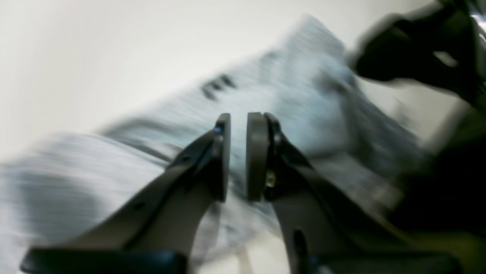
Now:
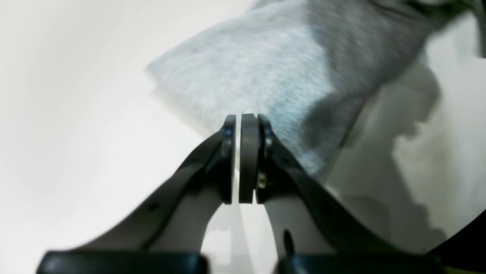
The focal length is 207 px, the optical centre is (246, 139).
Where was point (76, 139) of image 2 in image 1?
out of view
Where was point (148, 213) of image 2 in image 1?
on the gripper
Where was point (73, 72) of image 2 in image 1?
out of view
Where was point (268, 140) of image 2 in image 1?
on the gripper
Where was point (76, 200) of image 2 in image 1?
out of view
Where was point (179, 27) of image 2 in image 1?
[70, 108]
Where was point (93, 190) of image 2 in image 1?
out of view
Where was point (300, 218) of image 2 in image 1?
on the gripper
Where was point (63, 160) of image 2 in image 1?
out of view
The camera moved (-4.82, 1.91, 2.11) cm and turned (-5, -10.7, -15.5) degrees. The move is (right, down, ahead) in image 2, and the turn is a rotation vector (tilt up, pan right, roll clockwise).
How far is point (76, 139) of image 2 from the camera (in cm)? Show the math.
In image 1: out of view, so can't triangulate
Depth by eye ≈ 16.2 cm
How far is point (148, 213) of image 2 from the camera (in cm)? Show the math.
In image 1: it moves with the camera, so can't triangulate
Depth by eye ≈ 5.8 cm
